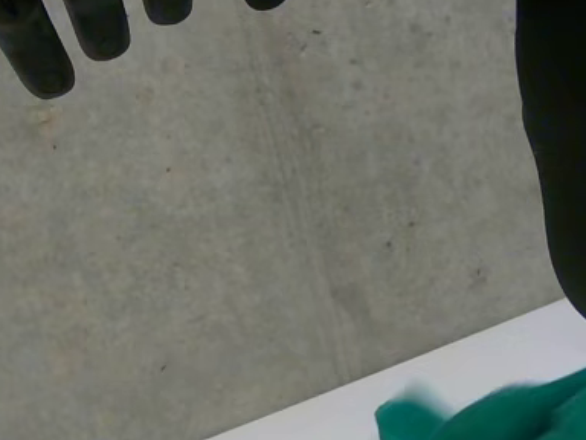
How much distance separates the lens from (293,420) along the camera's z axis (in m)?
0.691

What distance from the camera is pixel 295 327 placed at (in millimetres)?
728

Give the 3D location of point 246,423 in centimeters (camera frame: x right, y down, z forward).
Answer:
(-5.6, 24.6, 71.6)

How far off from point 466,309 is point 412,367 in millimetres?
113

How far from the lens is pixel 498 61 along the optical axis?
0.777m

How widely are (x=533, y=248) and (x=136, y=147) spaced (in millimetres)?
534

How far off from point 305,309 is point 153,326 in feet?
0.599

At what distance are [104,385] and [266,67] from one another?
0.407 metres

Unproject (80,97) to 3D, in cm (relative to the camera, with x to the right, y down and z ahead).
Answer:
(-22.9, -13.2, 64.1)

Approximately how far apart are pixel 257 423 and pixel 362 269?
0.226 meters

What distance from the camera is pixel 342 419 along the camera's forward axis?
2.181ft

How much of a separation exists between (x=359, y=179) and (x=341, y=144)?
0.049 m

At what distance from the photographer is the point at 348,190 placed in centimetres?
73.4

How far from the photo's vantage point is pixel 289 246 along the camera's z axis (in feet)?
2.358

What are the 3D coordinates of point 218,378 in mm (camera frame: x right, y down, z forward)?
(-88, 188, 707)

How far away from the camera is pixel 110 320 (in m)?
0.668

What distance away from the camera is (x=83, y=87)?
0.641 meters

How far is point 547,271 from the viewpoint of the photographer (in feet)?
2.697
